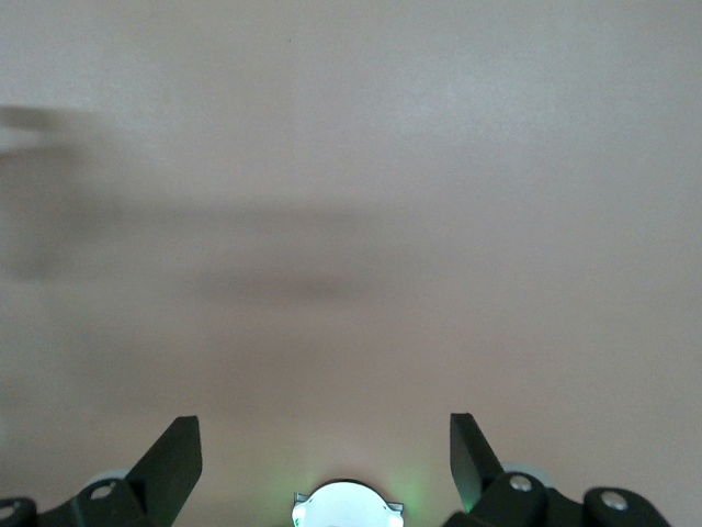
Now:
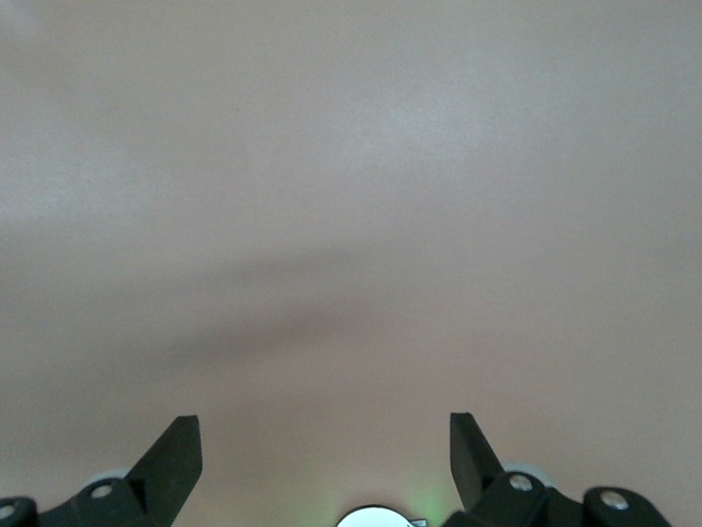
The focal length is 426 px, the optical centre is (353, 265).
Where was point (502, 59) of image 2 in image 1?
[598, 36]
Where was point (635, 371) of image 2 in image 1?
[655, 403]
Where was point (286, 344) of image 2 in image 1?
[296, 304]
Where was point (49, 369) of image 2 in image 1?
[50, 282]
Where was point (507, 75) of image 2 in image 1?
[599, 55]
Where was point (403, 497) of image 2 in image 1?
[383, 478]
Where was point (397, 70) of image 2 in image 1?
[476, 28]
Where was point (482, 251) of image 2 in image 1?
[523, 247]
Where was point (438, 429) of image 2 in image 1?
[434, 420]
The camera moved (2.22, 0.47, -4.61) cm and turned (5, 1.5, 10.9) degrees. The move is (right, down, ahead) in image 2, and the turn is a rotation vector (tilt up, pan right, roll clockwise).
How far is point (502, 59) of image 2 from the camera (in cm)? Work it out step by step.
In image 1: (598, 36)
Lens distortion: small
With the camera's turn undone = (598, 36) rotated by (-5, -1.5, -10.9) degrees = (532, 46)
Disparity in x = 532 - 502 = 30 px
Pixels from centre = 532 - 353 = 179 px
Depth = (focal length · move right - pixels from centre · move ahead) / disparity = (426 · 2.22 - 179 · (-4.61)) / 30 = (945.72 - (-825.19)) / 30 = 1770.91 / 30 = 59.0 cm
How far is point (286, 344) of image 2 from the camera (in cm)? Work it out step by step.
In image 1: (296, 304)
Lens distortion: small
With the camera's turn undone = (296, 304) rotated by (-5, -1.5, -10.9) degrees = (296, 353)
Disparity in x = 296 - 286 = 10 px
Pixels from centre = 296 - 353 = -57 px
Depth = (focal length · move right - pixels from centre · move ahead) / disparity = (426 · 2.22 - (-57) · (-4.61)) / 10 = (945.72 - 262.77) / 10 = 682.95 / 10 = 68.3 cm
